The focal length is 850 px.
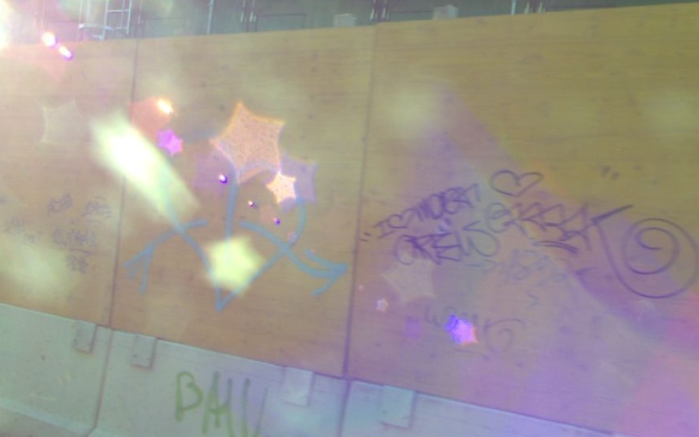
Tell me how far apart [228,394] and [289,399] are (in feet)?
1.62

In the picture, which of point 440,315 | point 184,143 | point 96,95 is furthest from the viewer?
point 96,95

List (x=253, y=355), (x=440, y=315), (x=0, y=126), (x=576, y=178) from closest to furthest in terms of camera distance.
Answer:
(x=576, y=178) < (x=440, y=315) < (x=253, y=355) < (x=0, y=126)

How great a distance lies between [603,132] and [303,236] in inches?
73.9

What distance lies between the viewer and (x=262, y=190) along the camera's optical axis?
5418mm

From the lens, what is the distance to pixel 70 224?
6.37 m

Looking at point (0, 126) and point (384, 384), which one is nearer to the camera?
point (384, 384)

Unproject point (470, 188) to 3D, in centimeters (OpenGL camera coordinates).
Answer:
(66, 15, -466)

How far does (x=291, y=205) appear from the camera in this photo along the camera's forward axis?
5304 mm

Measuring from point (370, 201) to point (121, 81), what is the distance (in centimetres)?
228

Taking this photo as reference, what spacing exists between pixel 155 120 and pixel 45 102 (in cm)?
126

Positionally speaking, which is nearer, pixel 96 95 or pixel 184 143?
pixel 184 143

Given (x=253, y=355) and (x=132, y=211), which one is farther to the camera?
(x=132, y=211)

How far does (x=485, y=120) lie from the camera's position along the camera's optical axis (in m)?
4.62

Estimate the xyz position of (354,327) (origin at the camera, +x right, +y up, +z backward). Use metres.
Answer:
(0.03, -0.62, -4.98)

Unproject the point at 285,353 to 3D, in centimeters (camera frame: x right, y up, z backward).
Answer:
(-40, -81, -522)

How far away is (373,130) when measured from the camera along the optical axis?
16.4 ft

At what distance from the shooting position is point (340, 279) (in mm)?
5082

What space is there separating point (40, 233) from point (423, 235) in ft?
10.9

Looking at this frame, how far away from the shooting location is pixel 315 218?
5196 mm

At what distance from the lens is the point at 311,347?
514 cm

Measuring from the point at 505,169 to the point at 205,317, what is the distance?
2.25 m

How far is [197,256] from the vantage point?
568 cm
